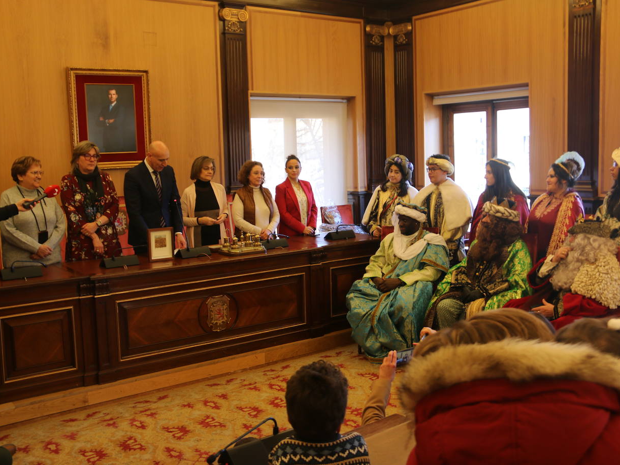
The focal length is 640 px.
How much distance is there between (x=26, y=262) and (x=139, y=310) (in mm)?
818

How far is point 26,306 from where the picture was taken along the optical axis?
4013 millimetres

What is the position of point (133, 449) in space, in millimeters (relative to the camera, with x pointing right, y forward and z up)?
(-1000, 3597, -1228)

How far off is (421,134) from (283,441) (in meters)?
6.71

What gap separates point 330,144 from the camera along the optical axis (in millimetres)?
8224

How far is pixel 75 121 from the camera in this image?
20.7 feet

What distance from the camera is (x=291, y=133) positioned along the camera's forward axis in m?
7.92

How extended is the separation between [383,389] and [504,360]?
0.95 metres

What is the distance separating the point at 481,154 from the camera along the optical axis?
26.3 feet

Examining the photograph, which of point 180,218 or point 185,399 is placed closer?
point 185,399

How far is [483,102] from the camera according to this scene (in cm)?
783

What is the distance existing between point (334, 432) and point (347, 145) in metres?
6.77

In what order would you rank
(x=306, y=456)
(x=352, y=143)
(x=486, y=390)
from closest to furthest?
(x=486, y=390)
(x=306, y=456)
(x=352, y=143)

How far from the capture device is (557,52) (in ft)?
22.2

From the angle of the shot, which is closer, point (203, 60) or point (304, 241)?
point (304, 241)

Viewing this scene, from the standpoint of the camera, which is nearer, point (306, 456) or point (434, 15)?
point (306, 456)

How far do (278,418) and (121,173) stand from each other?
143 inches

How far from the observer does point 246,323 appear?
5.00m

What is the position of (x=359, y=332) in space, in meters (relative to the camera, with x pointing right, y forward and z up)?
(0.39, 5.09, -0.80)

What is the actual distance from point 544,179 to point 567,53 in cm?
134

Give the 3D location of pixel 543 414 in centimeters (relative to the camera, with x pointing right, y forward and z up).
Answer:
(44, 122, -35)

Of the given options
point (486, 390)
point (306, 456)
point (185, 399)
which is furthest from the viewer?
point (185, 399)

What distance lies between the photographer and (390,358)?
83.4 inches
